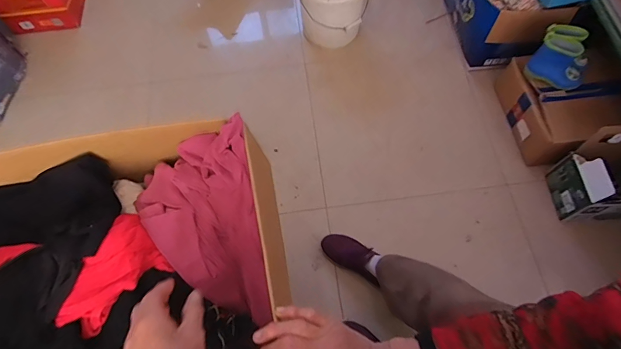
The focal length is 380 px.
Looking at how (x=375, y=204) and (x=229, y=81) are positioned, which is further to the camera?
(x=229, y=81)

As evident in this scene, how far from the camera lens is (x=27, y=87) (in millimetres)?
1395

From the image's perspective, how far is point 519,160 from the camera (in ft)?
3.99

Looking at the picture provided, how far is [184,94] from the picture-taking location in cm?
137.5

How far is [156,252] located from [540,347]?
45.0cm

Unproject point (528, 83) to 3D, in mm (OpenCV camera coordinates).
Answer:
(657, -273, 1155)

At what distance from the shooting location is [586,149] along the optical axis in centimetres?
108.4

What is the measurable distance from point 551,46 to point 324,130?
0.69 meters

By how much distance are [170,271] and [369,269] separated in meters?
0.64

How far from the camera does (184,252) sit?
1.686ft

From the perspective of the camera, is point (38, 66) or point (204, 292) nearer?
point (204, 292)

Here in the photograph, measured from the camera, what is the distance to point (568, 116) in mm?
1150

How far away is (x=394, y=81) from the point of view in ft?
4.45

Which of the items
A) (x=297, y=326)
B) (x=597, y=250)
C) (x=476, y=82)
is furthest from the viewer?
(x=476, y=82)

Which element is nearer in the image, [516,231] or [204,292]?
[204,292]

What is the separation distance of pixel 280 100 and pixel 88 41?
761mm

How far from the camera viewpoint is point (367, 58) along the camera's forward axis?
146.5cm

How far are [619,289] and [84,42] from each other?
1648 mm

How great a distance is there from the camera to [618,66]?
1077 mm

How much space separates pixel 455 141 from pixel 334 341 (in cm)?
101.5

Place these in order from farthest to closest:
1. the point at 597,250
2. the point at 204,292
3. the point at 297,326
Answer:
the point at 597,250 > the point at 204,292 > the point at 297,326

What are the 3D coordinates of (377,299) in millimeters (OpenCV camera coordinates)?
(192, 356, 1094)

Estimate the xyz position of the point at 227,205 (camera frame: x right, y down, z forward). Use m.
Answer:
(-0.114, 0.042, 0.527)
